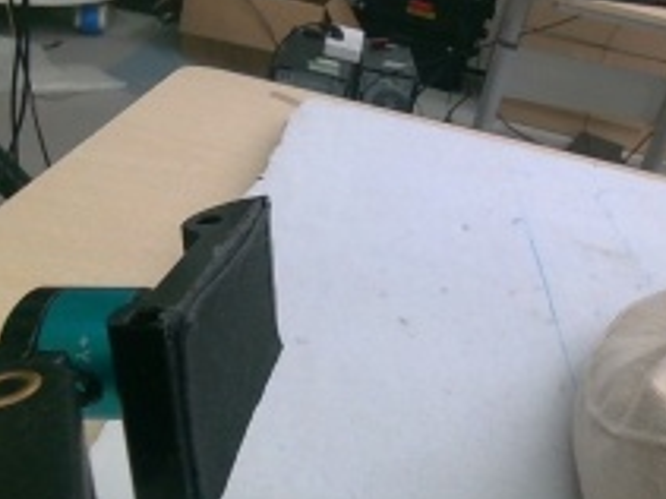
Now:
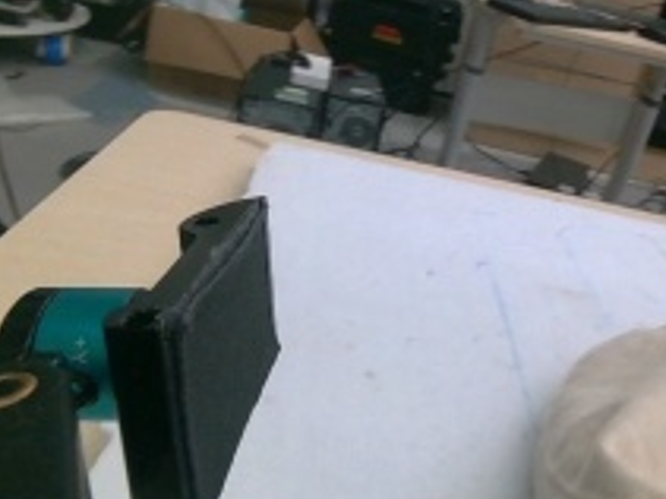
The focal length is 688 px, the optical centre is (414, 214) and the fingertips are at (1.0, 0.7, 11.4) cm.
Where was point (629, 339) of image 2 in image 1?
out of view
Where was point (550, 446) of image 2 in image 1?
[592, 393]
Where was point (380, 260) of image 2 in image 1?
[414, 213]
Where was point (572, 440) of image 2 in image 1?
[617, 384]
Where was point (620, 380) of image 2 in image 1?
[664, 330]
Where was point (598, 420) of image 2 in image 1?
[646, 363]
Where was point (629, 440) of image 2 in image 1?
out of view
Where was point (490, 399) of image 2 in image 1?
[527, 350]
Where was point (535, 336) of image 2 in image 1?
[573, 292]
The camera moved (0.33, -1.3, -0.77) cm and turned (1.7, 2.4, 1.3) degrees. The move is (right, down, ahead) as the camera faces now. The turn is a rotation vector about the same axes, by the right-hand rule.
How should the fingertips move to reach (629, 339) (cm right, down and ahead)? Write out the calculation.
Same point in image 1: out of view, so can't triangulate
Depth ~ 25.3 cm
Right of the camera = (x - centre x) * depth / focal length = (629 - 414) * 25.3 / 688 = 7.9 cm
Down from the camera = (y - centre y) * depth / focal length = (339 - 214) * 25.3 / 688 = 4.6 cm
Offset = (right, down, depth) - fingertips = (7.9, 4.6, 25.3) - (1.0, 0.7, 11.4) = (6.9, 3.9, 13.9) cm
Between the fingers? no
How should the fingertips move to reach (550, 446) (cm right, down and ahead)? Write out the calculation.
Same point in image 1: (592, 393)
Lens distortion: small
Without the rotation = (592, 393) rotated by (-1.7, -2.4, -1.3) degrees = (567, 409)
Disparity in y = 409 - 446 = -37 px
Pixels from centre = 409 - 214 = 195 px
Depth = (focal length * move down - pixels from centre * move ahead) / disparity = (688 * (-1.3) - 195 * (-0.77)) / (-37) = (-894.4 - (-150.15)) / (-37) = -744.25 / (-37) = 20.1 cm
Right of the camera = (x - centre x) * depth / focal length = (550 - 414) * 20.1 / 688 = 4.0 cm
Down from the camera = (y - centre y) * depth / focal length = (446 - 214) * 20.1 / 688 = 6.8 cm
Offset = (right, down, depth) - fingertips = (4.0, 6.8, 20.1) - (1.0, 0.7, 11.4) = (3.0, 6.1, 8.7) cm
Between the fingers? no
